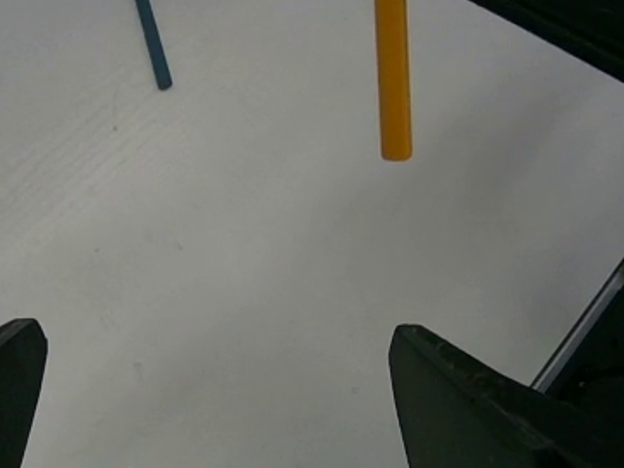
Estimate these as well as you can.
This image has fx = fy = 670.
Operator: Suppose the lens faces north horizontally: is the dark blue stick @ (141, 0) more to the west or east of the image centre?
Robot: west
Operator: Should a centred tool travel towards or away from the right side of the frame to grab the dark blue stick @ (141, 0)?
Robot: away from
